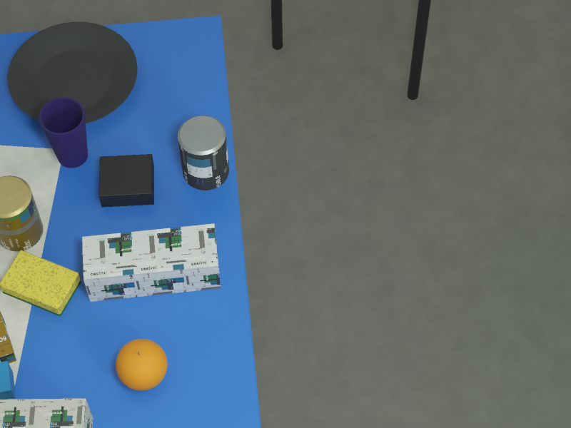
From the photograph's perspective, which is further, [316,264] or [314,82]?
[314,82]

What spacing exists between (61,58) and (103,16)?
1.254 m

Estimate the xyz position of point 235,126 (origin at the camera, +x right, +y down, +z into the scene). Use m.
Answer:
(-0.126, -0.219, 3.198)

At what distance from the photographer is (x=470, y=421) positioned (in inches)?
109.86

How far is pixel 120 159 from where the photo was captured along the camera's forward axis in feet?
6.621

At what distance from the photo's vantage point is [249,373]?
6.123 ft

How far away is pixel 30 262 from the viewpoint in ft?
6.338

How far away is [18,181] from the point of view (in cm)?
190.9

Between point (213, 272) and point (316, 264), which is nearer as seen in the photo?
point (213, 272)

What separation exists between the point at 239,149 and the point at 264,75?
0.234 meters

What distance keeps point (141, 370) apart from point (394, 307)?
1220 mm

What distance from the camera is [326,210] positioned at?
3.069 m

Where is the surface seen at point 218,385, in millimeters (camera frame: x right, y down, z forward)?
(-97, 250, 1857)

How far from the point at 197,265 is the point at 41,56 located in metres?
0.525

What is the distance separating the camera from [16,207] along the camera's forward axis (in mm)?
1885

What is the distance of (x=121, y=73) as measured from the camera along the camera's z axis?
84.03 inches

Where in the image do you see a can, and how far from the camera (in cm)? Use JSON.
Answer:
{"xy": [18, 215], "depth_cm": 188.8}

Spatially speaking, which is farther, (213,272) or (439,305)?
(439,305)
